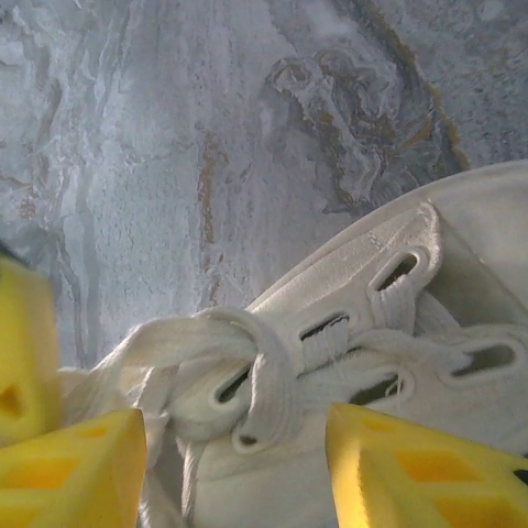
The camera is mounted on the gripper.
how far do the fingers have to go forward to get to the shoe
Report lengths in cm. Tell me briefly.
4.6 cm.
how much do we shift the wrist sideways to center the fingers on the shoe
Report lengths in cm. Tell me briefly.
6.3 cm right, more or less.
